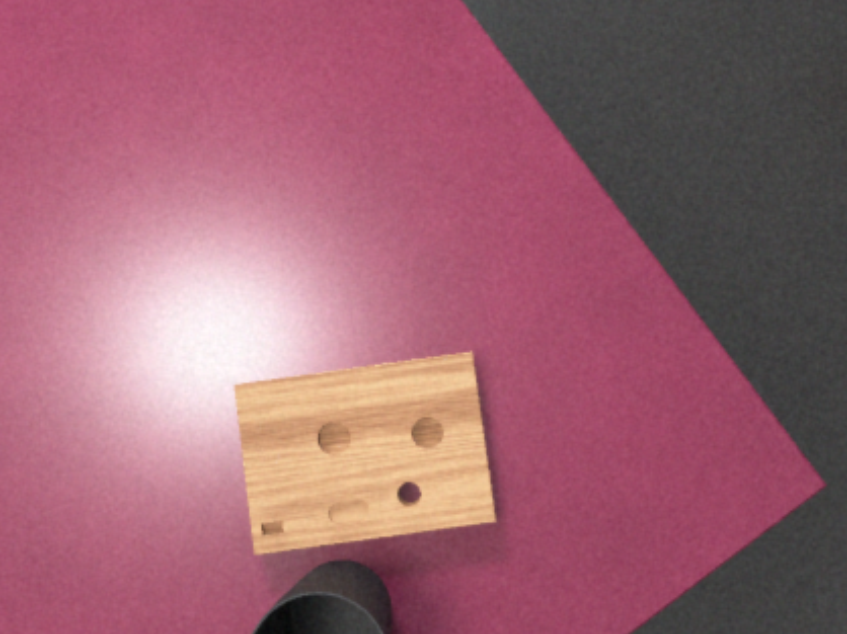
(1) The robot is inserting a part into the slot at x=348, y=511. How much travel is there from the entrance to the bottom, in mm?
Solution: 3mm
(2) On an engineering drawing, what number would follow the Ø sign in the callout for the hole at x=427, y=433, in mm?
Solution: 19mm
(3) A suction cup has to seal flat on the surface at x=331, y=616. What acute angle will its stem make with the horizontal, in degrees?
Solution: 90°
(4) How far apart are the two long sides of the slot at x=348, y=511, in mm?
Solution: 13mm
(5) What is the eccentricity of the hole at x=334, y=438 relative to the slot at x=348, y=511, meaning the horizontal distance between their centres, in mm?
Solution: 45mm
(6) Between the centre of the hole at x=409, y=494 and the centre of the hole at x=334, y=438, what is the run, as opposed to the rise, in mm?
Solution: 56mm
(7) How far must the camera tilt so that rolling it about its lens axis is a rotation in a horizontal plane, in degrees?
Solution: 4°
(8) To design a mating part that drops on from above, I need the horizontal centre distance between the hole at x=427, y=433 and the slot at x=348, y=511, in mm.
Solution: 67mm
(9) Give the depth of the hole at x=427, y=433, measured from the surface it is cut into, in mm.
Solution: 9mm
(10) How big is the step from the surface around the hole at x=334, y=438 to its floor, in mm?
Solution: 8mm
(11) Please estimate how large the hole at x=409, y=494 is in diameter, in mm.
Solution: 14mm
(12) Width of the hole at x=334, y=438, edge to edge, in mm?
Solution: 20mm
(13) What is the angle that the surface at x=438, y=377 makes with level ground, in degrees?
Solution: 0°
